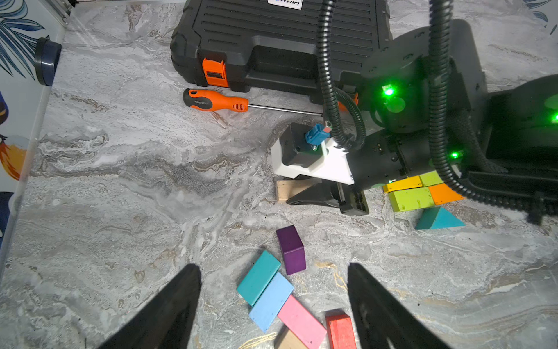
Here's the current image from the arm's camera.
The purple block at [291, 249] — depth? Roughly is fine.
26 centimetres
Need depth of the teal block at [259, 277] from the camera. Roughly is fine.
26 centimetres
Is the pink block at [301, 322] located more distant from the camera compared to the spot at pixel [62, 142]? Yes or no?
No
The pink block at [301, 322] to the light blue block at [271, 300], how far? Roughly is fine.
5 centimetres
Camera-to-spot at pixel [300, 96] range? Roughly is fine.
37 centimetres
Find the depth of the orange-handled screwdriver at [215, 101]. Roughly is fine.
33 centimetres
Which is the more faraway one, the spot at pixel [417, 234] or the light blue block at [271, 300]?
The spot at pixel [417, 234]
